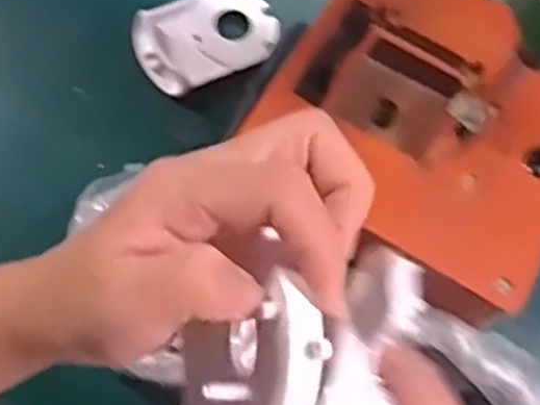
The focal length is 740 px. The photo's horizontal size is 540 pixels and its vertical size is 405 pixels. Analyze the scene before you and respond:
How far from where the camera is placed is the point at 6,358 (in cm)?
24.8

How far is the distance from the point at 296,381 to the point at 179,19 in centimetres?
29.3

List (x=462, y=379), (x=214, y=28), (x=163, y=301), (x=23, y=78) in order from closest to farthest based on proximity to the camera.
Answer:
(x=163, y=301) < (x=462, y=379) < (x=214, y=28) < (x=23, y=78)

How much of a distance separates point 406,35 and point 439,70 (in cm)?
2.5

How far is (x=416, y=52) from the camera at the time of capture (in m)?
0.403

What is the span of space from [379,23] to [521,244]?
135 millimetres

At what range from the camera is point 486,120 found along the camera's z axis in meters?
0.391

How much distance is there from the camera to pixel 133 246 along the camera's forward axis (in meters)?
0.214

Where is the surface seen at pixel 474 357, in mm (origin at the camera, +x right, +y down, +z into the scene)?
(100, 76, 383)

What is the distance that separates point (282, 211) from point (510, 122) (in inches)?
8.43

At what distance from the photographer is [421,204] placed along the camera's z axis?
367 mm

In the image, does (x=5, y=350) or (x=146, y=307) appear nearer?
(x=146, y=307)

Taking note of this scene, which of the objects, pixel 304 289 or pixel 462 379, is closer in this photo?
pixel 304 289

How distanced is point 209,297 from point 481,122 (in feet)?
0.755

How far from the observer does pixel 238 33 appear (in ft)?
1.497

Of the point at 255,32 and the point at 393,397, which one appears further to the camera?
the point at 255,32

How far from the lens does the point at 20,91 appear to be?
59.7 centimetres

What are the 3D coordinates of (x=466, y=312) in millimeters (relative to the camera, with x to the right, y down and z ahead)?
(95, 53, 378)

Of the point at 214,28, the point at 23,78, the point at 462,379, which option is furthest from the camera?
the point at 23,78

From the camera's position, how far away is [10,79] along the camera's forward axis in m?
0.588

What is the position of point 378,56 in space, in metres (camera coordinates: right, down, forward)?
(0.058, -0.079, 0.409)

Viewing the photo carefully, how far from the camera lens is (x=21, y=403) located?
1.149 ft

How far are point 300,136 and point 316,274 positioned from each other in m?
0.044
